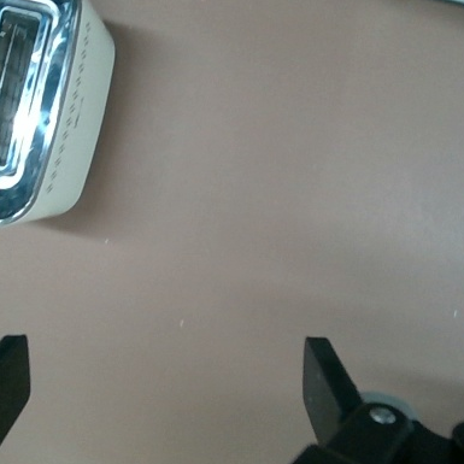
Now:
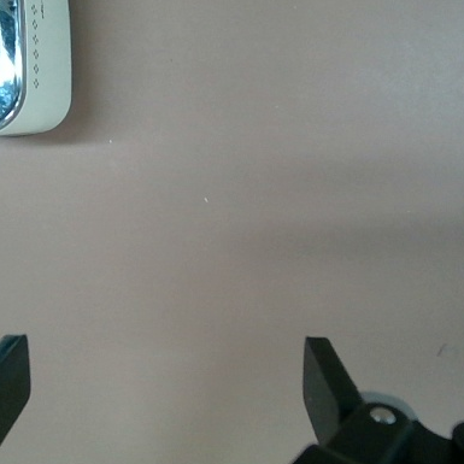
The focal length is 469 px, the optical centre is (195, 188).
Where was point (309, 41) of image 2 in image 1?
[319, 201]
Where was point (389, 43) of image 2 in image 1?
[395, 224]
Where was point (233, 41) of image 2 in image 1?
[248, 181]
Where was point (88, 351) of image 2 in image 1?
[22, 440]
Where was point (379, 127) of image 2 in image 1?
[366, 300]
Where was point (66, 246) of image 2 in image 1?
[34, 329]
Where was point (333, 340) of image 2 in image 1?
on the gripper
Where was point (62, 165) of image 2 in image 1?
[54, 250]
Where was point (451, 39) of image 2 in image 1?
[454, 236]
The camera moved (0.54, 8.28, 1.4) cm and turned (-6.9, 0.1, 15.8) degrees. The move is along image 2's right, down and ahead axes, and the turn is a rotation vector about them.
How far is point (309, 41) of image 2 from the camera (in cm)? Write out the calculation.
In image 1: (319, 201)
Lens distortion: small
Corrected for the turn = (319, 201) rotated by (6.9, -0.1, -15.8) degrees = (310, 111)
Shift in y = 111 - 41 = 70 px
Pixels from centre = 111 - 188 = -77 px
Depth = (focal length × move down - pixels from centre × move ahead) / shift = (469 × 8.28 - (-77) × 1.4) / 70 = (3883.32 - (-107.8)) / 70 = 3991.12 / 70 = 57.0 cm
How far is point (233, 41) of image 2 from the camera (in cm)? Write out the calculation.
In image 1: (248, 181)
Lens distortion: small
Corrected for the turn = (248, 181) rotated by (6.9, -0.1, -15.8) degrees = (236, 111)
Shift in y = 111 - 41 = 70 px
Pixels from centre = 111 - 188 = -77 px
Depth = (focal length × move down - pixels from centre × move ahead) / shift = (469 × 8.28 - (-77) × 1.4) / 70 = (3883.32 - (-107.8)) / 70 = 3991.12 / 70 = 57.0 cm
